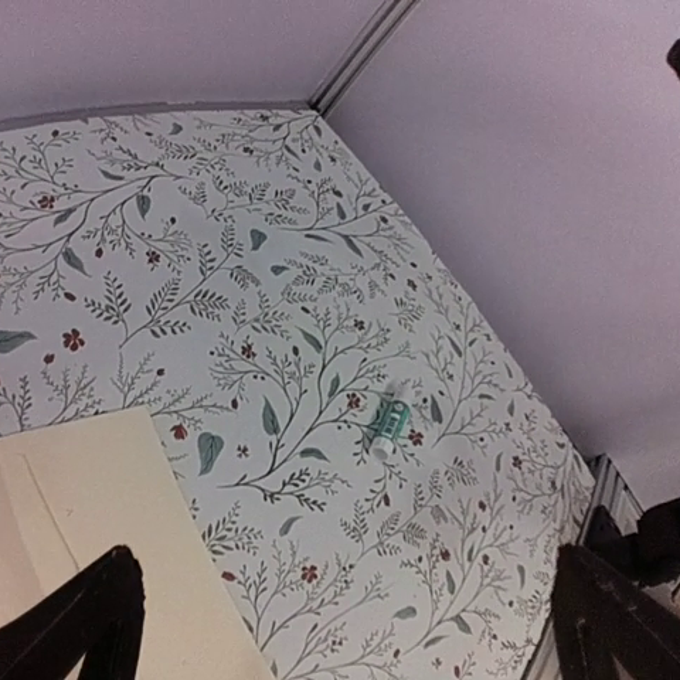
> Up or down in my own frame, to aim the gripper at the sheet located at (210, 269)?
down
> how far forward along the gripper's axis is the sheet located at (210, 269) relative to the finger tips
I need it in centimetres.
around 33.3 cm
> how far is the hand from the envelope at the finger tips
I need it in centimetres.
around 23.6 cm
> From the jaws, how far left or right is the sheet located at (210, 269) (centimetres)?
12.1 cm left
